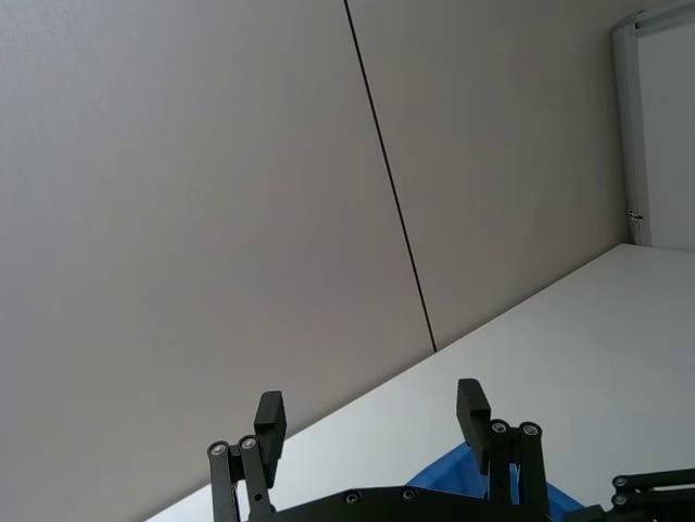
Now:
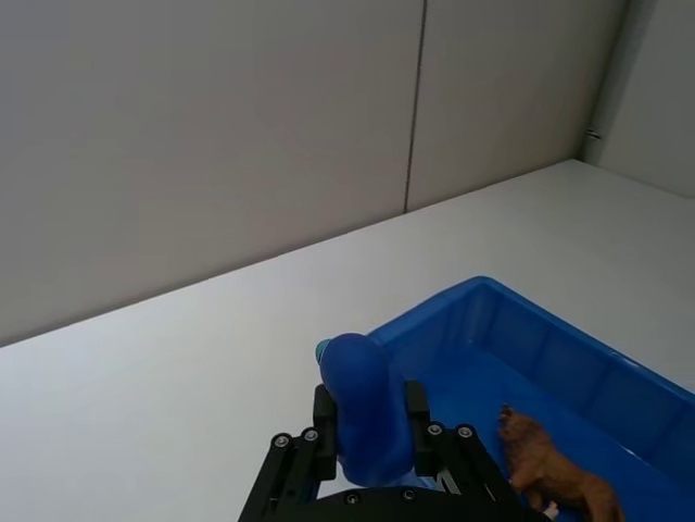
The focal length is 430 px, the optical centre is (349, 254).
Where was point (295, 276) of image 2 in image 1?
[319, 450]
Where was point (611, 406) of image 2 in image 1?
out of view
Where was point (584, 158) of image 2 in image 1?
[634, 239]
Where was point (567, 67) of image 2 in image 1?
[570, 166]
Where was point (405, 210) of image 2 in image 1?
[435, 349]
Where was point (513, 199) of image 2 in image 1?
[550, 311]
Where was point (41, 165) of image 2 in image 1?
[85, 401]
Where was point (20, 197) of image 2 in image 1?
[71, 430]
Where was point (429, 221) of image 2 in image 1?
[457, 358]
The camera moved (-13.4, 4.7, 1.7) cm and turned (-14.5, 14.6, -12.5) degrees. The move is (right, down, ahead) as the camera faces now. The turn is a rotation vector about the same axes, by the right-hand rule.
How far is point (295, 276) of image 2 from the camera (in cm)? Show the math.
In image 1: (319, 450)
Lens distortion: small
Without the rotation = (319, 450) rotated by (14.5, -14.6, 12.5) degrees = (181, 315)
Shift in x = 181 - 295 = -114 px
Pixels from centre = 181 - 349 = -168 px
Depth = (focal length × move right - pixels from centre × move ahead) / shift = (430 × (-13.4) - (-168) × 1.7) / (-114) = (-5762 - (-285.6)) / (-114) = -5476.4 / (-114) = 48.0 cm
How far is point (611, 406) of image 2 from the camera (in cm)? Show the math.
In image 1: out of view, so can't triangulate
Depth by eye ≈ 30.7 cm
